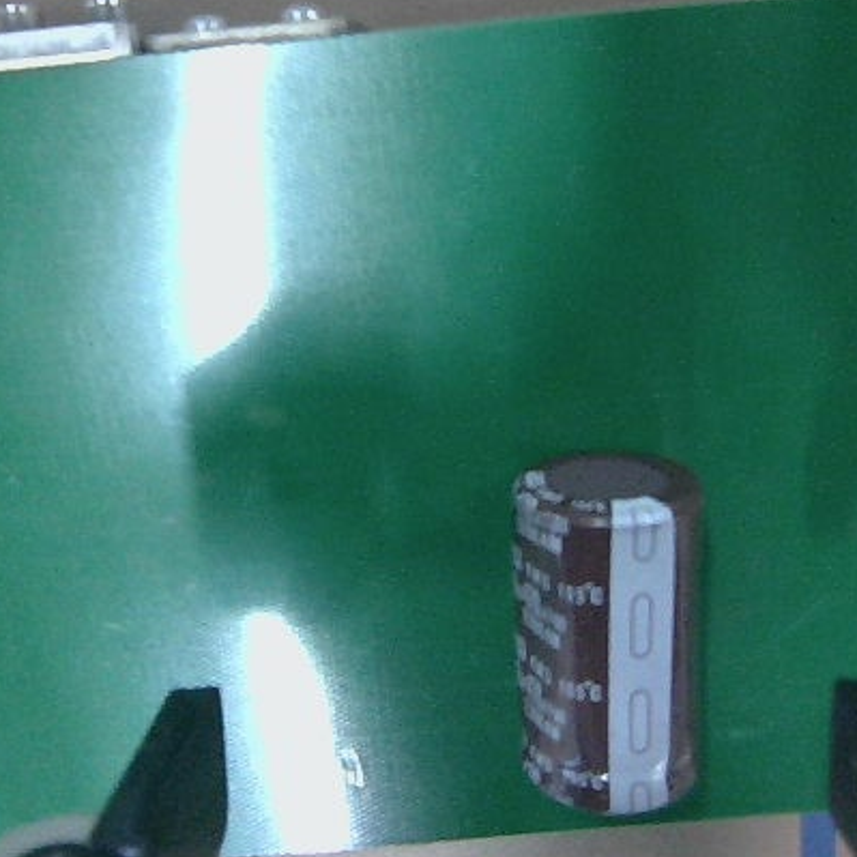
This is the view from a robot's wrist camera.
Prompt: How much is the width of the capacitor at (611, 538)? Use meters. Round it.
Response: 0.03 meters

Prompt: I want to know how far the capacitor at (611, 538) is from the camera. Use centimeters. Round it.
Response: 16 centimeters

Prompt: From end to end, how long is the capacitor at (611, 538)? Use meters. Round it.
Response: 0.06 meters

